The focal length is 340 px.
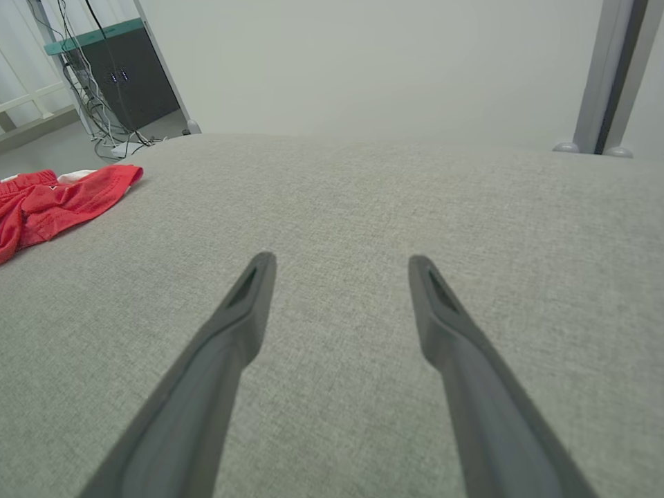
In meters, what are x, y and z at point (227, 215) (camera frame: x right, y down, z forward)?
(-0.086, -0.028, 0.282)

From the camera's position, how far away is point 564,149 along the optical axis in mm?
507

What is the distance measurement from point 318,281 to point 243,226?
9.5 centimetres

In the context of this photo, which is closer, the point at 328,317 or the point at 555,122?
the point at 328,317

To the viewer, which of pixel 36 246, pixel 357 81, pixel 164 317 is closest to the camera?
pixel 164 317

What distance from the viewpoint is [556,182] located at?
0.238 meters

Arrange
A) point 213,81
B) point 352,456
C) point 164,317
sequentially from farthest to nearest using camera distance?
point 213,81, point 164,317, point 352,456

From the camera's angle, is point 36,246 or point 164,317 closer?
point 164,317

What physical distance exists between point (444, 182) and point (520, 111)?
367mm

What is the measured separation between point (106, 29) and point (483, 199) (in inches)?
75.33

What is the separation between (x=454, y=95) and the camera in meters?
0.557

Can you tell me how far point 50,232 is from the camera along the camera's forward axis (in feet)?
1.029

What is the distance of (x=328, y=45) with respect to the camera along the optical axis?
629 millimetres

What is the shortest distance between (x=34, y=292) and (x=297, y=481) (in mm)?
255

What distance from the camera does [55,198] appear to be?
0.320 meters

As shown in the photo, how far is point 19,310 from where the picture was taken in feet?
0.802

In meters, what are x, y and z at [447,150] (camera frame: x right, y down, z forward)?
(0.113, -0.097, 0.325)

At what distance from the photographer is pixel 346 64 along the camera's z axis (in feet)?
2.079

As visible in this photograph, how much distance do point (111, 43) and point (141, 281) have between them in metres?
1.808

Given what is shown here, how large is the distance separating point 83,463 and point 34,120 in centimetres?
264.7

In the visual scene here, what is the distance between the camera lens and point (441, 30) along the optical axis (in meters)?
0.510

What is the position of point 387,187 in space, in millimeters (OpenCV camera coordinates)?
(45, -51, 272)

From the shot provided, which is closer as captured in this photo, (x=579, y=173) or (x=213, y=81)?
(x=579, y=173)
